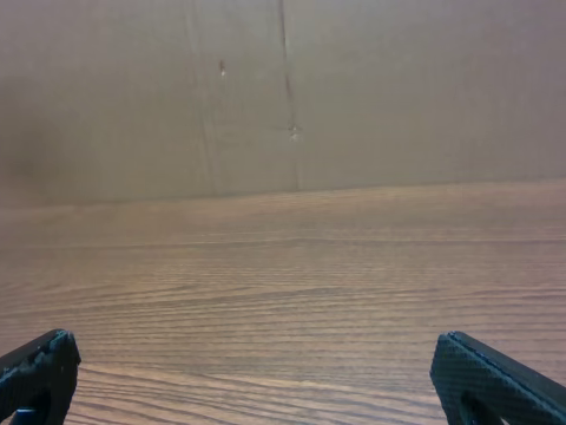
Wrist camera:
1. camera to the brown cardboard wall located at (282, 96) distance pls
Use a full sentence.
In this image, the depth of the brown cardboard wall located at (282, 96) is roughly 58.3cm.
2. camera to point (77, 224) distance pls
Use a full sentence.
In this image, the depth of point (77, 224) is roughly 63.8cm.
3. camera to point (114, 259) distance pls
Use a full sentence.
In this image, the depth of point (114, 259) is roughly 51.6cm.
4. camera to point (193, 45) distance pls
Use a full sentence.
In this image, the depth of point (193, 45) is roughly 56.6cm.
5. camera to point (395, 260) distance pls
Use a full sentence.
In this image, the depth of point (395, 260) is roughly 43.9cm.
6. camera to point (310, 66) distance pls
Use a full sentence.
In this image, the depth of point (310, 66) is roughly 56.0cm.
